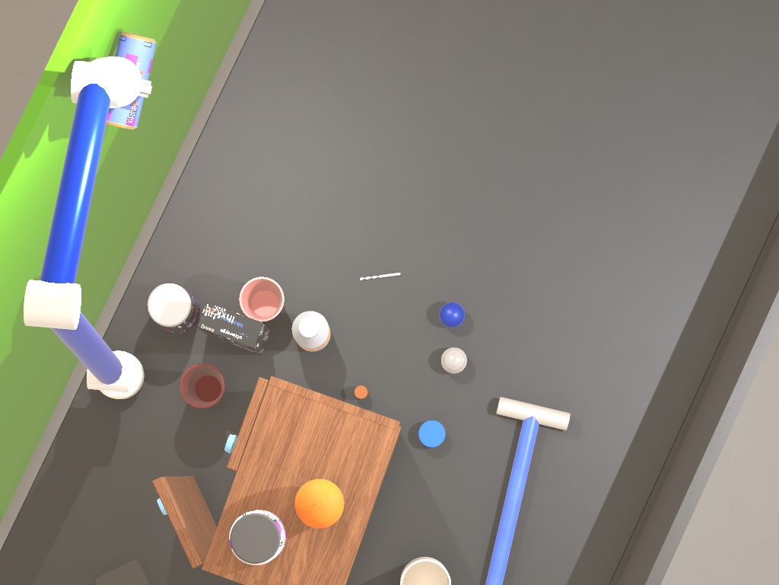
The jar at pixel (173, 308) is how far from the camera in cm?
315cm
How far would I have to move to get from the cap at pixel (360, 392) to the hammer at pixel (519, 474) in a straight line in cm?
27cm
How far from the ball at pixel (452, 314) is the jar at pixel (173, 308) in cm?
43cm
Distance of the cap at pixel (360, 392) from the lens in cm?
325cm
